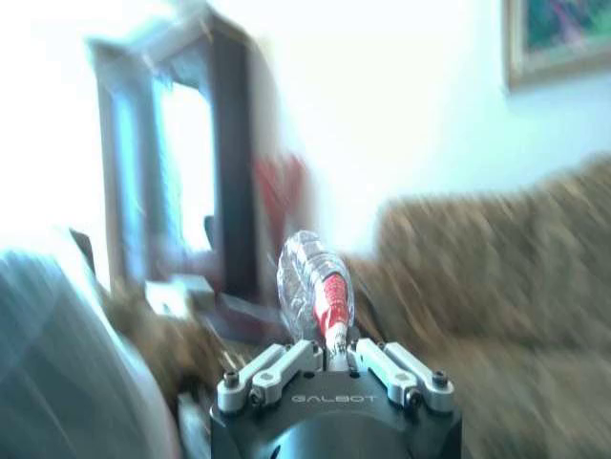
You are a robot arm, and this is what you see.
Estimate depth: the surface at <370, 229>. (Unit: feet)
7.0 feet
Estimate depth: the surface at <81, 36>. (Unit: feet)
10.1 feet
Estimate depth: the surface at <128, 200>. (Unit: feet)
10.2 feet
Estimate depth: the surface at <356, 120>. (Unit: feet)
7.2 feet
